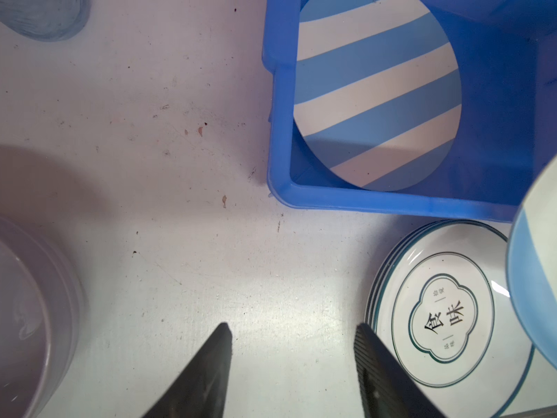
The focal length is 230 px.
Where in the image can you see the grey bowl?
[4, 307]

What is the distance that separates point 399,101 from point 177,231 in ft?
0.819

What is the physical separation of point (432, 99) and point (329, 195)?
0.665 feet

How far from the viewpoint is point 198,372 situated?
70mm

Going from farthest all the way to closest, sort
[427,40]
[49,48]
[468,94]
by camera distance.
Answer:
[468,94], [427,40], [49,48]

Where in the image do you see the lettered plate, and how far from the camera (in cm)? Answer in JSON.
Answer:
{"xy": [446, 307], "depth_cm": 24.4}

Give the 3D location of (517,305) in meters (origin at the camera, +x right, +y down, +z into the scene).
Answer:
(0.152, 0.057, 0.139)

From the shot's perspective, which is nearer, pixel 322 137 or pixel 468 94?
pixel 322 137

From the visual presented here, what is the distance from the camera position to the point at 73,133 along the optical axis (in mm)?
203

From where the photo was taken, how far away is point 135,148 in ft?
0.689

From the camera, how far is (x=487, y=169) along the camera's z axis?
10.42 inches

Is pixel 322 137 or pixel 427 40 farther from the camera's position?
pixel 427 40

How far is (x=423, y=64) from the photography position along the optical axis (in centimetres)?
24.1

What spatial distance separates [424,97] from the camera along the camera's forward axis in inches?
9.51

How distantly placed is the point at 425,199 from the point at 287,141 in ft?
0.319

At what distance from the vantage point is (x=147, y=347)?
21.1 centimetres

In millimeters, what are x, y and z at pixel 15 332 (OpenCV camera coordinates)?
(-204, 90, 197)

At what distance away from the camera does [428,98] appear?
0.242 m

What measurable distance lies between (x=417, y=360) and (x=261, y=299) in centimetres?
17.7
